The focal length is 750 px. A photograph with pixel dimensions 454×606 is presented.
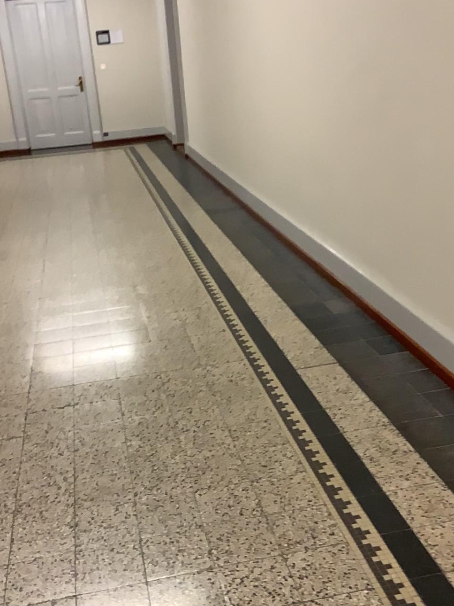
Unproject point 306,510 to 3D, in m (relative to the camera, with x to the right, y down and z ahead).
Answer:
(0.25, 0.66, 2.41)

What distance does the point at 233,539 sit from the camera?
2301 millimetres

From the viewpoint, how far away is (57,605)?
2.08 m

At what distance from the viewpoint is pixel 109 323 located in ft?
13.6

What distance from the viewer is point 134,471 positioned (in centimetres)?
270

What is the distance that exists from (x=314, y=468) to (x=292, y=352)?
1.02 meters

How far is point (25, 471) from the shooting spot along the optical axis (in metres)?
2.75

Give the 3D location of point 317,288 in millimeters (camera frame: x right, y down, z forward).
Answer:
(533, -84, 4426)

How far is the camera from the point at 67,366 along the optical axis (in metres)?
3.64

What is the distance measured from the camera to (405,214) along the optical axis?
11.3 ft

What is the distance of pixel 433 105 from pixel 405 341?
1131mm

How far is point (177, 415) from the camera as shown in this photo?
3.10m

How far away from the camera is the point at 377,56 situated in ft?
11.4

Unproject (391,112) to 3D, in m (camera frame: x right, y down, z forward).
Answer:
(0.75, -0.87, 3.42)

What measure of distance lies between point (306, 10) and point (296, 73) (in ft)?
1.41

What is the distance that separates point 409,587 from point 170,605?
0.65m
